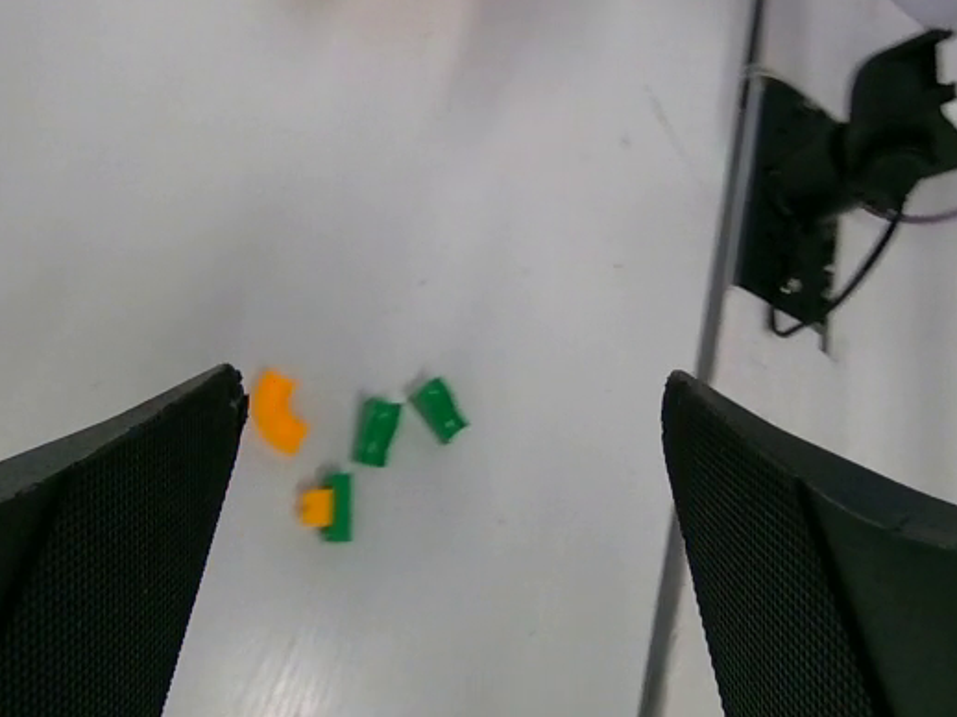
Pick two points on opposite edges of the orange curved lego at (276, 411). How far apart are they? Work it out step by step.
Physical size ≈ 4.0 cm
Edge pixels: (266, 372), (287, 453)
Apparent size = √((287 − 266)² + (453 − 372)²) = 84 px
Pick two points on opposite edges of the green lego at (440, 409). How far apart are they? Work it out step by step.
Physical size ≈ 3.0 cm
Edge pixels: (423, 386), (457, 432)
Apparent size = √((457 − 423)² + (432 − 386)²) = 57 px
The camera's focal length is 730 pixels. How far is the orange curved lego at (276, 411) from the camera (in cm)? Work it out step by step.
Distance from the camera = focal length × physical size / apparent size = 730 × 4.0 / 84 = 34.8 cm
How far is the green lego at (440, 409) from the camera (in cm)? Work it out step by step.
Distance from the camera = focal length × physical size / apparent size = 730 × 3.0 / 57 = 38.4 cm
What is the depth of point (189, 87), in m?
0.375
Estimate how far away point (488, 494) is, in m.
0.389
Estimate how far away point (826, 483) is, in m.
0.088
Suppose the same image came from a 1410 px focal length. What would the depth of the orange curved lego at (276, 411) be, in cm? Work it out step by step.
Distance from the camera = focal length × physical size / apparent size = 1410 × 4.0 / 84 = 67.1 cm
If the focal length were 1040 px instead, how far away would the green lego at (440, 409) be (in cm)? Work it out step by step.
Distance from the camera = focal length × physical size / apparent size = 1040 × 3.0 / 57 = 54.7 cm
